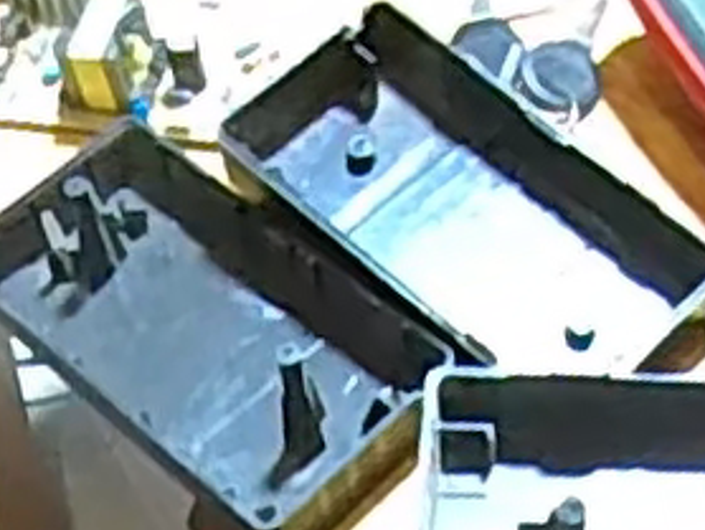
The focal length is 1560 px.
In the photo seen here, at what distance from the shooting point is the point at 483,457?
0.415 meters

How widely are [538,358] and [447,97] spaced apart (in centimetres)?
9.8

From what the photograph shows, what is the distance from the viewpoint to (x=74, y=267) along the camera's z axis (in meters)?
0.511

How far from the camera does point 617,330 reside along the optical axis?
0.478 meters

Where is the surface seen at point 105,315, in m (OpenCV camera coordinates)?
(-0.080, 0.017, 0.508)

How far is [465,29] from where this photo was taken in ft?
1.835

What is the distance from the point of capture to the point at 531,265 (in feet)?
1.623

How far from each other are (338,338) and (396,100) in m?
0.089

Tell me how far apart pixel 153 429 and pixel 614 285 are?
5.88 inches

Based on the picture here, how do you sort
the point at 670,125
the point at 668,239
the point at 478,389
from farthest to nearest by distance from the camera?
the point at 670,125
the point at 668,239
the point at 478,389

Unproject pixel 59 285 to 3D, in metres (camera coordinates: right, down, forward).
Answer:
(-0.096, 0.007, 0.516)

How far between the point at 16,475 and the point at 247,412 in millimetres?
459

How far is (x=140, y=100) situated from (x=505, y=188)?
0.134 metres

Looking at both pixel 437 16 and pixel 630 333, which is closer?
pixel 630 333

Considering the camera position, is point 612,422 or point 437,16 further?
point 437,16

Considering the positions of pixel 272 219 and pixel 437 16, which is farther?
pixel 437 16

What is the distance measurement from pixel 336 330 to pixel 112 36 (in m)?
0.136

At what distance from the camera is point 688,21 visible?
19.52 inches

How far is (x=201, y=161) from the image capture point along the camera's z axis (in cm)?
51.0

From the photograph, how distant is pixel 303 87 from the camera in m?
0.534

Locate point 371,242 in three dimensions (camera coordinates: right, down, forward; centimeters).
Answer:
(0.6, -0.7, 49.9)

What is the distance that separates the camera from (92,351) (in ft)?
1.623

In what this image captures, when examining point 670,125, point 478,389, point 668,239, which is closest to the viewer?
point 478,389
